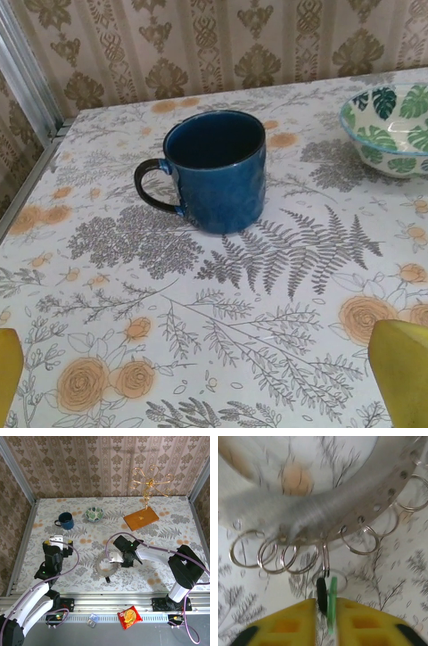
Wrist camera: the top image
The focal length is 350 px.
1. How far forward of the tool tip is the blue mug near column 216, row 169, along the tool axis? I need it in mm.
186 millimetres
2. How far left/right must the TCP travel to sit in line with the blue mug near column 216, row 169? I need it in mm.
19 millimetres right
